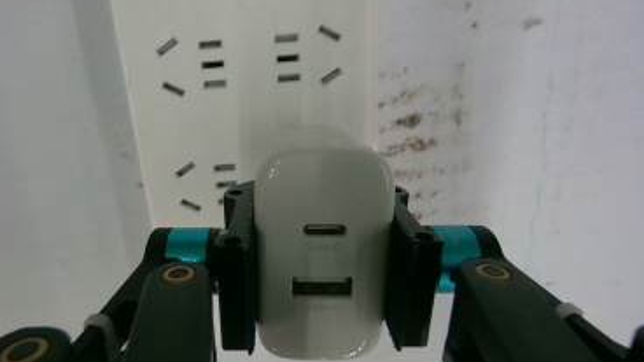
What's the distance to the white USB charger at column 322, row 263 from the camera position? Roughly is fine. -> ~3 in
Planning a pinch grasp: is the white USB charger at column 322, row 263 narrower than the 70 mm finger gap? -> yes
